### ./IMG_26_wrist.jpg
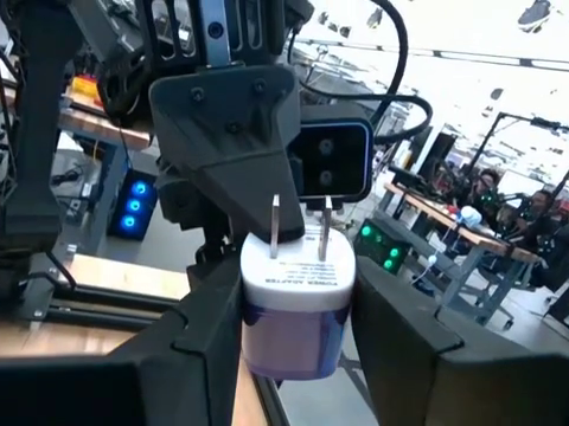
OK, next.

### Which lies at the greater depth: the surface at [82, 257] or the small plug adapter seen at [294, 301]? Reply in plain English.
Of the pair the surface at [82, 257] and the small plug adapter seen at [294, 301], the one farther out is the surface at [82, 257].

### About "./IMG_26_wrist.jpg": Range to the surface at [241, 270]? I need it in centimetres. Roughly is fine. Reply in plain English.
The surface at [241, 270] appears at a camera distance of 10 centimeters.

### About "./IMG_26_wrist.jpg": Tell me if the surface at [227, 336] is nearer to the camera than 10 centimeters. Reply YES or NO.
YES.

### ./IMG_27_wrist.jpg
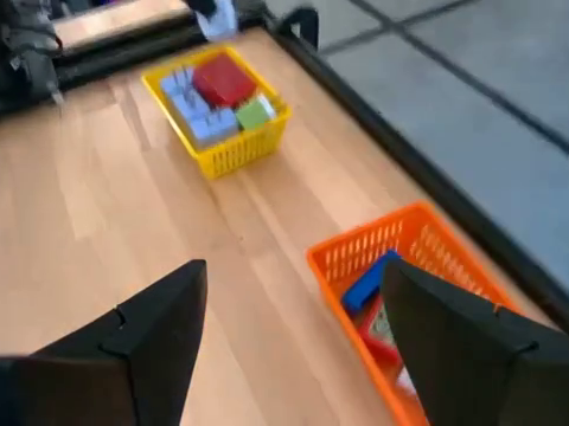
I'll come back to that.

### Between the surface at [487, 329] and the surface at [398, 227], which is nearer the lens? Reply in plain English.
Of the surface at [398, 227] and the surface at [487, 329], the camera is closer to the surface at [487, 329].

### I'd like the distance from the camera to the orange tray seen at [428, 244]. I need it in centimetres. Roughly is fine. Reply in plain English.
Judging by eye, the orange tray seen at [428, 244] is 33 centimeters from the camera.

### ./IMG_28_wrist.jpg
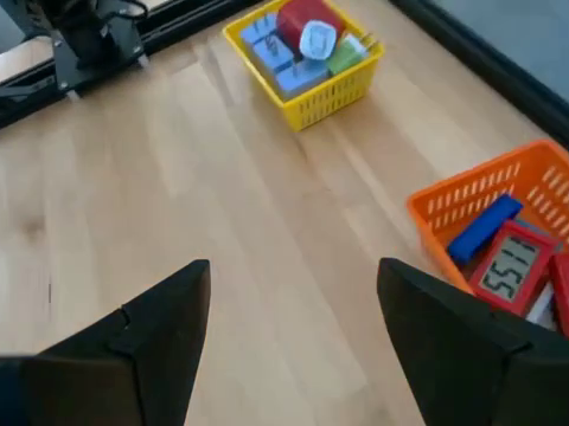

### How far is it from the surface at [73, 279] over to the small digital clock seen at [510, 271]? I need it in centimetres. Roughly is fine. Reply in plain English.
The actual distance between the surface at [73, 279] and the small digital clock seen at [510, 271] is close to 38 centimeters.

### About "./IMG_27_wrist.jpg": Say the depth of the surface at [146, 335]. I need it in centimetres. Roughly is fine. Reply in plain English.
Looking through the camera, the surface at [146, 335] is about 6 centimeters away.

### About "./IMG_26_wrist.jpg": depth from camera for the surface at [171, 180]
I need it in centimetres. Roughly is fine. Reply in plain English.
The picture puts the surface at [171, 180] at a depth of 19 centimeters.

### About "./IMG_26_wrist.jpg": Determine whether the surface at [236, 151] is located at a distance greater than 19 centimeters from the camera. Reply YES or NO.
NO.

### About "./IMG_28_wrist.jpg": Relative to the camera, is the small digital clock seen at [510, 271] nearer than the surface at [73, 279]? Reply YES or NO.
YES.

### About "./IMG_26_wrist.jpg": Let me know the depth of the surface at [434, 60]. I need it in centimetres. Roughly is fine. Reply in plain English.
The camera is separated from the surface at [434, 60] by 550 centimeters.

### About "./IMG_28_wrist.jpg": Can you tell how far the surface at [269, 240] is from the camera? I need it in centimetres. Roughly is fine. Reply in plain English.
The depth of the surface at [269, 240] is 35 centimeters.

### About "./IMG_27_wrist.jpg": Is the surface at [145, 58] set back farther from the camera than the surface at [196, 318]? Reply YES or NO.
YES.

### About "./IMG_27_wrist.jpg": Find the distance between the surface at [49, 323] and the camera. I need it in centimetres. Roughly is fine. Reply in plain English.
Seen from the camera, the surface at [49, 323] lies at a depth of 32 centimeters.

